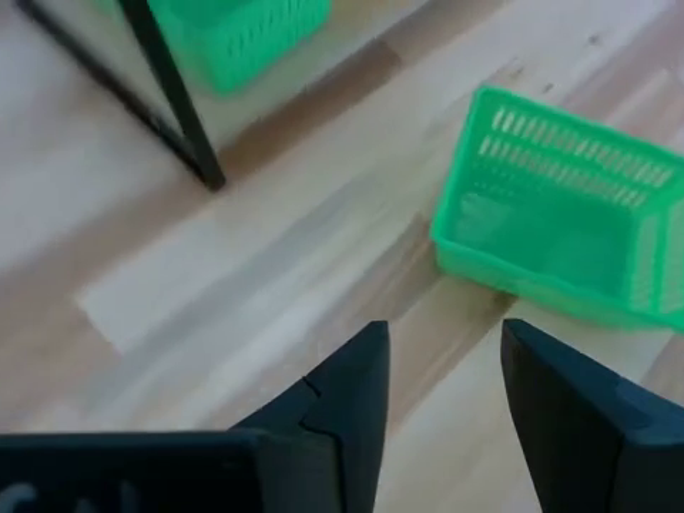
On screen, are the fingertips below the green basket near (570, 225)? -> yes
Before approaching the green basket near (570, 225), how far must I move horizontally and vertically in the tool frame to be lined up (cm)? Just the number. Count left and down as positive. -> -10.5, 3.1
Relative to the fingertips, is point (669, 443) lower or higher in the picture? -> lower
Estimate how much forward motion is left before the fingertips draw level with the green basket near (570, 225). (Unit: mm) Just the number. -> 212
